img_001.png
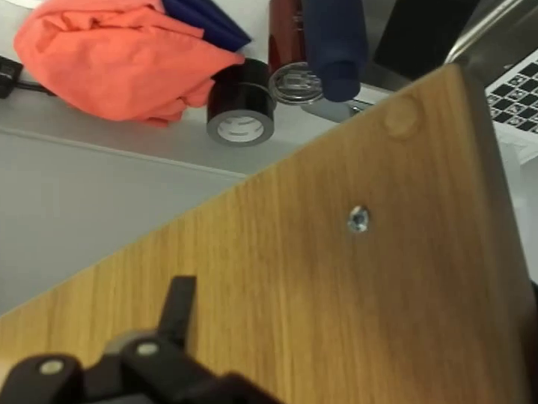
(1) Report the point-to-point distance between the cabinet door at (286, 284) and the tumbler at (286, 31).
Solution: 0.624 metres
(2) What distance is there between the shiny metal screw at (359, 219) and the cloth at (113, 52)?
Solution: 0.749 metres
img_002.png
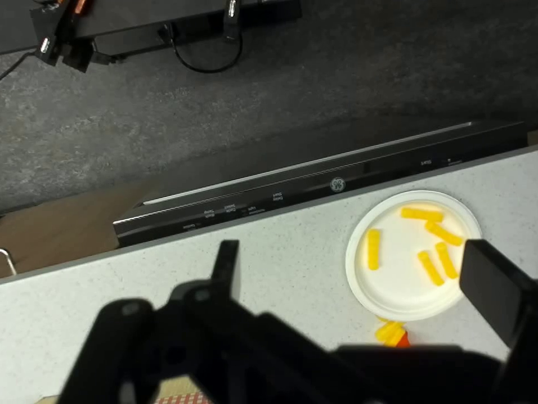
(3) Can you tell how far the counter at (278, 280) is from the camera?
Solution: 0.548 metres
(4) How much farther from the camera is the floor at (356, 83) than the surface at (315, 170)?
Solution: 0.785 metres
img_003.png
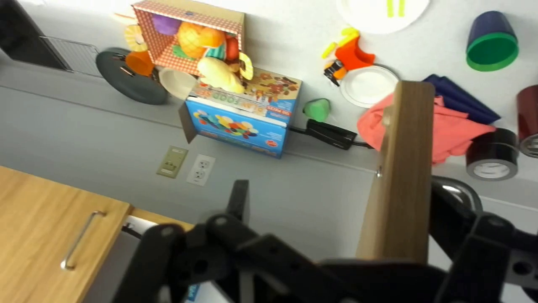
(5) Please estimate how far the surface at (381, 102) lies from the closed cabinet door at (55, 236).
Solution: 0.823 metres
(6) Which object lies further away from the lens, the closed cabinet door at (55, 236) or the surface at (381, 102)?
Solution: the surface at (381, 102)
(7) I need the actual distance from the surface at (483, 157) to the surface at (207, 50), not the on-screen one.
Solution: 0.753 metres
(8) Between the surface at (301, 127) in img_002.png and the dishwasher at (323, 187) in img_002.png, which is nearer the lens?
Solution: the dishwasher at (323, 187) in img_002.png
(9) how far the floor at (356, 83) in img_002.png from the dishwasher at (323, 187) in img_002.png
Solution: 0.913 metres
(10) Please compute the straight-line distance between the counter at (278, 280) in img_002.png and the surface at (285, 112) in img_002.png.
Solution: 0.947 metres
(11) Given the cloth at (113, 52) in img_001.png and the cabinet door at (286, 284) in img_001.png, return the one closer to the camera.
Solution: the cabinet door
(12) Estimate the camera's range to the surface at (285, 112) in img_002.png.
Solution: 1.400 metres
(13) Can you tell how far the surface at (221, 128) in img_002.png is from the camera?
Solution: 1.405 metres
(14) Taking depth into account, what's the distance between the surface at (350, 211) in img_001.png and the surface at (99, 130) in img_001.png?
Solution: 0.872 metres
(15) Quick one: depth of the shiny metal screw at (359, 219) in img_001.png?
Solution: 0.164 metres
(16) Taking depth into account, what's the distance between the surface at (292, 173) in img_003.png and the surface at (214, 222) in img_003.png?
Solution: 0.905 metres
